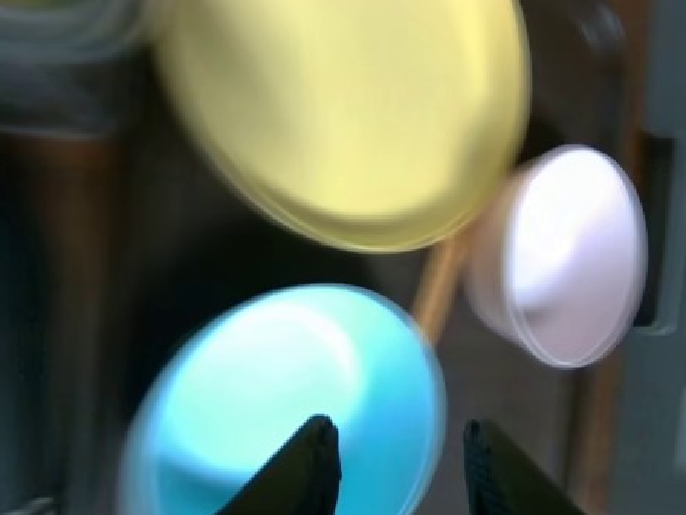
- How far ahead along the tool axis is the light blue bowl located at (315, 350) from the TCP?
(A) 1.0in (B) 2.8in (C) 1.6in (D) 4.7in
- D
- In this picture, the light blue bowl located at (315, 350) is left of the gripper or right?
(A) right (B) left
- B
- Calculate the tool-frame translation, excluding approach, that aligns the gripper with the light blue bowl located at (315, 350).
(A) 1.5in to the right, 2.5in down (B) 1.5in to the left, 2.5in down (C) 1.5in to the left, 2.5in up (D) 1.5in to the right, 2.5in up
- B
